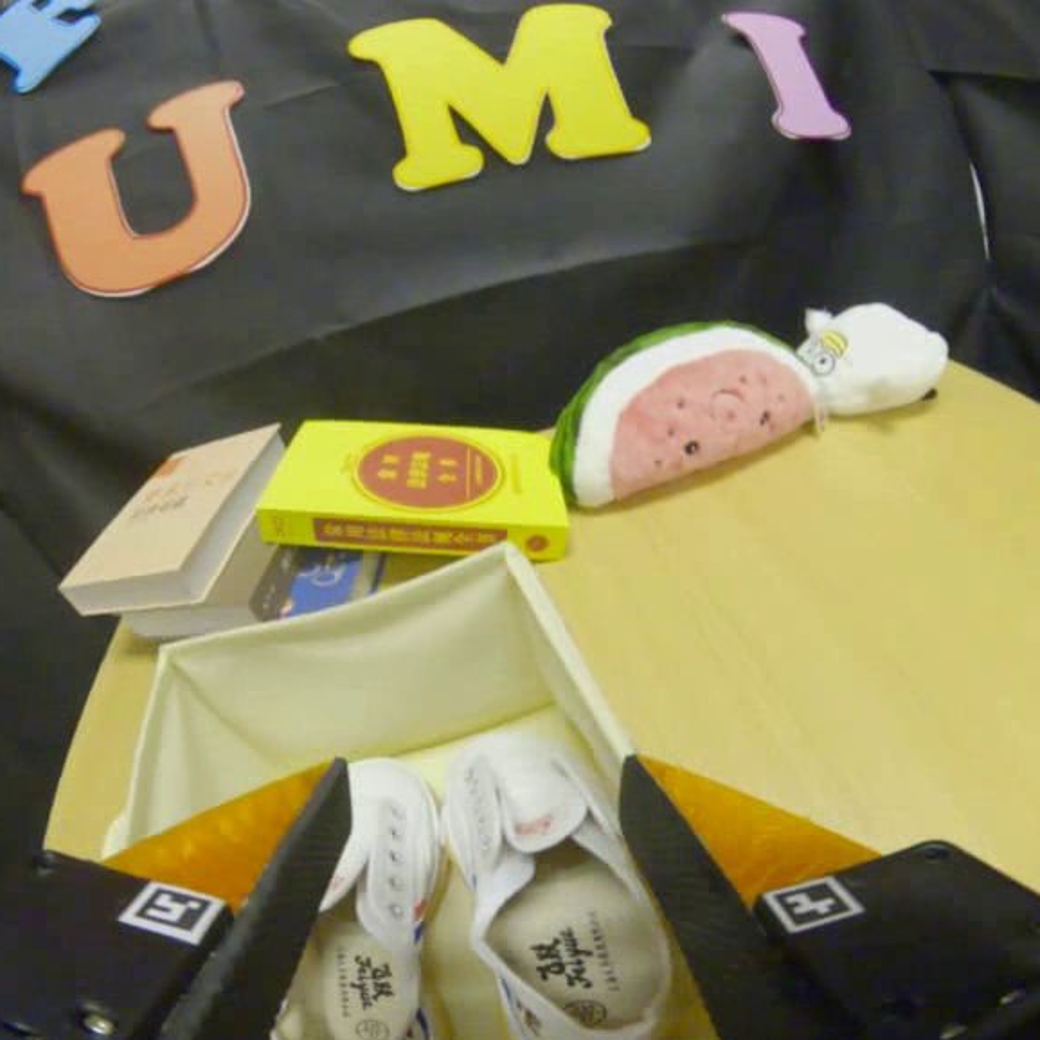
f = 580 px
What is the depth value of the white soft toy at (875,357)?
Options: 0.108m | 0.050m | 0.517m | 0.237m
0.517m

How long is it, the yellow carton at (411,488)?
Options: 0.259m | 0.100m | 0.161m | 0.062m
0.259m

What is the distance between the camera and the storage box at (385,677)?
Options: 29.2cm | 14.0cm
29.2cm

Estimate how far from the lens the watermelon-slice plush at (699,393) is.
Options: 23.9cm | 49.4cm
49.4cm

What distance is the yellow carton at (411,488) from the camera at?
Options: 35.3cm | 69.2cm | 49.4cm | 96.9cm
49.4cm

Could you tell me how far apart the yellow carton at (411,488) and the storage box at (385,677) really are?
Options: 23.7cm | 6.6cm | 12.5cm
23.7cm

